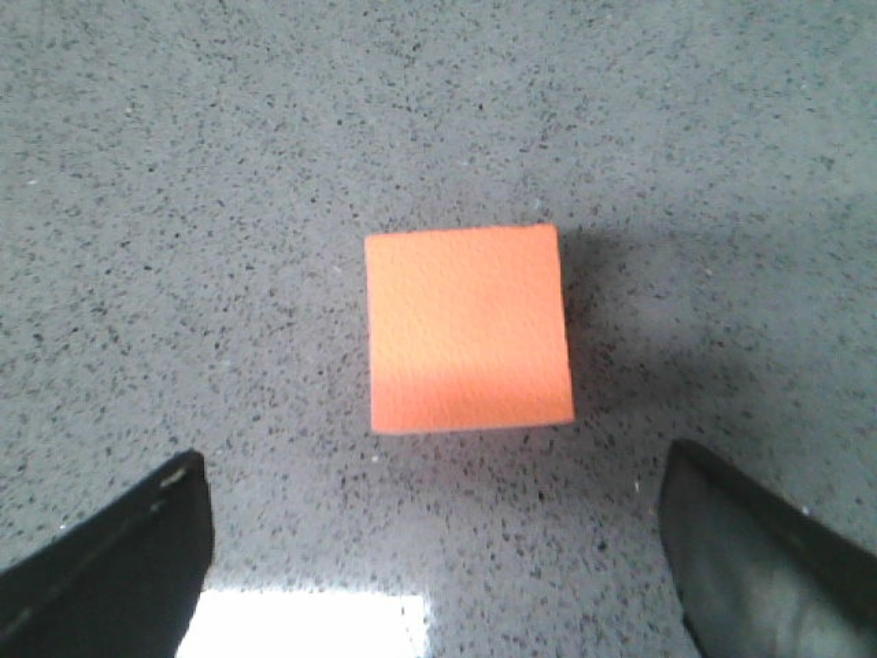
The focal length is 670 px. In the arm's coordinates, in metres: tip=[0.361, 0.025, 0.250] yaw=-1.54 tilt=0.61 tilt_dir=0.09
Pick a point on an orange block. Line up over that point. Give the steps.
Orange block: at (470, 352)
Going straight down, the gripper lands at: (464, 491)
Gap right in the image ≈ 0.004 m
Gap up in the image ≈ 0.040 m
Image right, in the arm's axes = (cos(yaw), sin(yaw)) = (cos(-1.54), sin(-1.54)) = (0.031, -1.000)
Image up, in the arm's axes = (-sin(yaw), cos(yaw)) = (1.000, 0.031)
Move = gap right · image right + gap up · image up = 0.004 · (0.031, -1.000) + 0.040 · (1.000, 0.031) = (0.040, -0.003) m
Target = tip + move = (0.361, 0.025) + (0.040, -0.003) = (0.401, 0.022) m
Length of the move = √(0.040² + (-0.003)²) = 0.040 m
Lined up before the move (within 0.02 m)? 0.040 ≥ 0.02, so no
